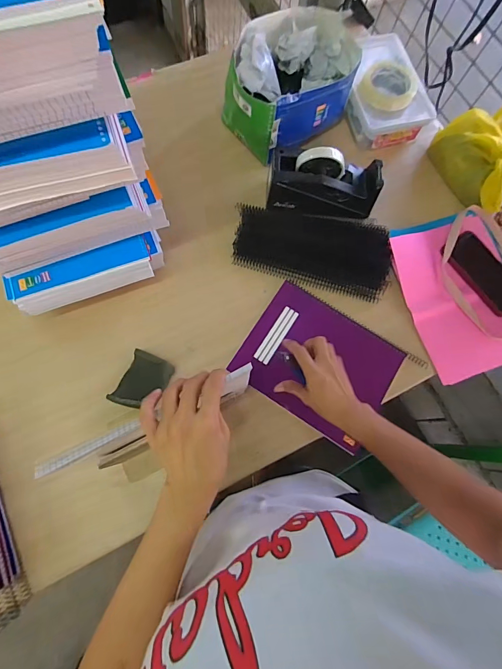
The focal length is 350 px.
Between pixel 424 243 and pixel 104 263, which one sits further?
pixel 424 243

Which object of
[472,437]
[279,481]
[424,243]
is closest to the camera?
[279,481]

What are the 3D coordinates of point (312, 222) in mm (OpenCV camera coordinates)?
(119, -219, 691)

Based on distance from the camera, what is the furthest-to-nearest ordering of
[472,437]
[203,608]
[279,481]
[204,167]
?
[472,437]
[204,167]
[279,481]
[203,608]

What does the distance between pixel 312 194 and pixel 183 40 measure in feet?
6.584

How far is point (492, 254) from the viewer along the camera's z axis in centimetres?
72.1

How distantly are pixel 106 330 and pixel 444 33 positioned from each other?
0.916 m

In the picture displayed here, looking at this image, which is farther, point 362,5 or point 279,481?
point 362,5

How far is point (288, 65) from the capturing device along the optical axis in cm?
69.5

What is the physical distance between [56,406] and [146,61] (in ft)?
7.018

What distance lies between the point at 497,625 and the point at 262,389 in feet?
1.434

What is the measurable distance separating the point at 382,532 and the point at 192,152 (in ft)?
2.510

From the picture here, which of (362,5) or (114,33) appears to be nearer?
(362,5)

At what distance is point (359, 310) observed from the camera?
2.193ft

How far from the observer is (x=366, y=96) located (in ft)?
2.415

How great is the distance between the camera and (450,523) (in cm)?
41.4

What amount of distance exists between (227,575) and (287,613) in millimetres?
51

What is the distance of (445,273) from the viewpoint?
2.282 feet

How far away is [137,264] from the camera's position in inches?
21.07

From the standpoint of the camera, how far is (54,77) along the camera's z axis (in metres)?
0.233

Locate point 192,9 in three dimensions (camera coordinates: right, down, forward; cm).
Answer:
(-31.0, -170.1, 179.0)

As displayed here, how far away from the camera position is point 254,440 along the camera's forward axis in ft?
1.890
